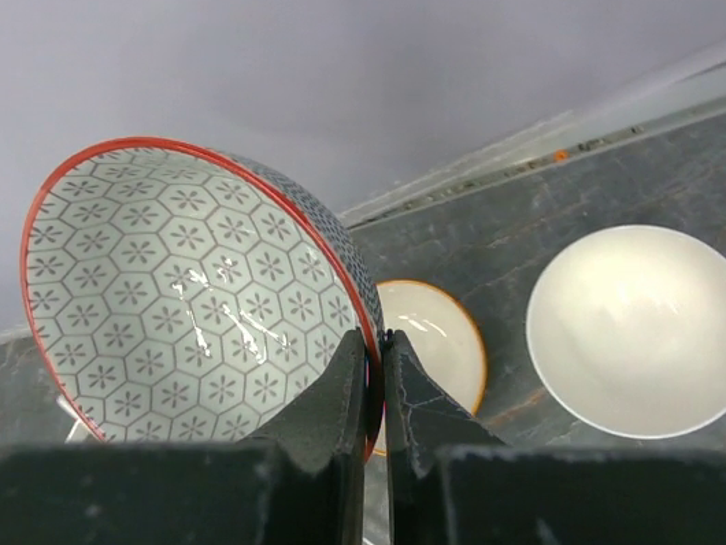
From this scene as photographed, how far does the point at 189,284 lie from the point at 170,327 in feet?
0.051

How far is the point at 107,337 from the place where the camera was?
16.7 centimetres

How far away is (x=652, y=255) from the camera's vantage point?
29.5 centimetres

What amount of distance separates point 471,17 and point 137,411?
0.725 ft

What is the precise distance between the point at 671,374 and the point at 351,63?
0.237 metres

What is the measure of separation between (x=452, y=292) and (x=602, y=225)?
4.46 inches

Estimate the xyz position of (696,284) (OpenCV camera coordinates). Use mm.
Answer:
(183, 6, 284)

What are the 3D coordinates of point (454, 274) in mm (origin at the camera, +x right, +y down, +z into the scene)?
(67, 2, 393)

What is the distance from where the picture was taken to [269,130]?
29.7 cm

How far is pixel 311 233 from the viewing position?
0.403ft

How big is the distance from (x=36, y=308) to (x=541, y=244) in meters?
0.311

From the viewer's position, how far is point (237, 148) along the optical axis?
0.305 m

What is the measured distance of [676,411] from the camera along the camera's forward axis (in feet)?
0.899

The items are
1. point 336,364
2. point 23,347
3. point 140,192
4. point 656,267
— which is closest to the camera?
point 336,364

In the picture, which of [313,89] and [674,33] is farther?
[674,33]

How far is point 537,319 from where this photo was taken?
306mm

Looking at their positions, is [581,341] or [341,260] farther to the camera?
[581,341]

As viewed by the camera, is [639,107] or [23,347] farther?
[23,347]

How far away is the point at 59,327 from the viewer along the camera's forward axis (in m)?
0.164

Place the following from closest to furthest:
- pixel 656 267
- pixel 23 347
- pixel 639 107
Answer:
pixel 656 267 < pixel 639 107 < pixel 23 347

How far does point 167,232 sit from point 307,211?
0.174 feet

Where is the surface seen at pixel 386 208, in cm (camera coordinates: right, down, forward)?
(1.9, -5.0, 42.0)

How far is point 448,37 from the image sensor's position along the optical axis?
10.31 inches
